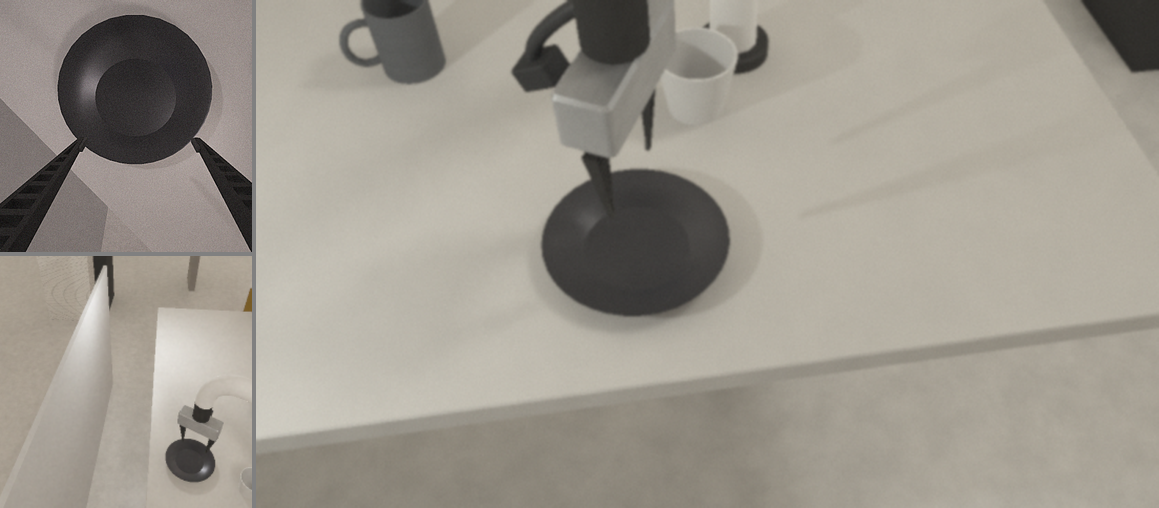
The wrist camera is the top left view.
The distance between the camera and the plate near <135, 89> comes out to 7.9 in.
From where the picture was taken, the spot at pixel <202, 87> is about 7.1 in away.
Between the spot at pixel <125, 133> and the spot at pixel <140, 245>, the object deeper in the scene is the spot at pixel <140, 245>.
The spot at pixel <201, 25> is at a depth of 6.5 in.
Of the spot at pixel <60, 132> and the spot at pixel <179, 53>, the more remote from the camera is the spot at pixel <60, 132>.
